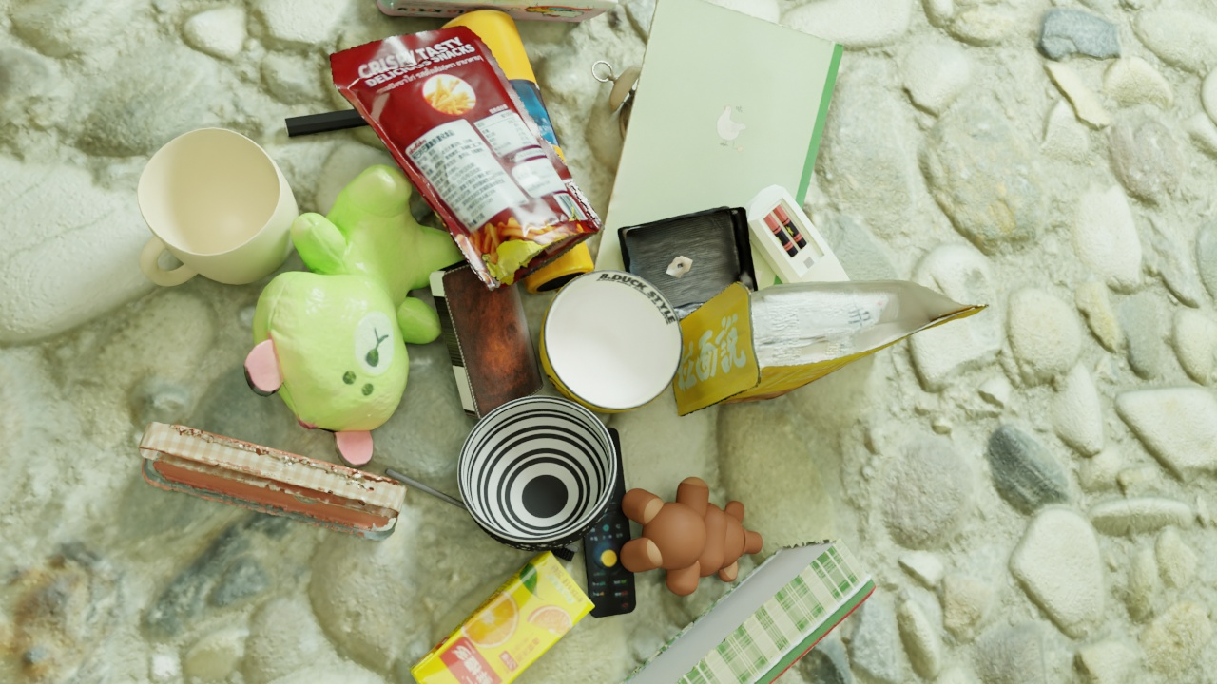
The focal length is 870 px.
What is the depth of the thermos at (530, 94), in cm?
74.1
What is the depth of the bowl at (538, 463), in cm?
68.1
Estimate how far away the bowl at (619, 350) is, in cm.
72.7
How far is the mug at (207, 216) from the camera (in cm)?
64.6
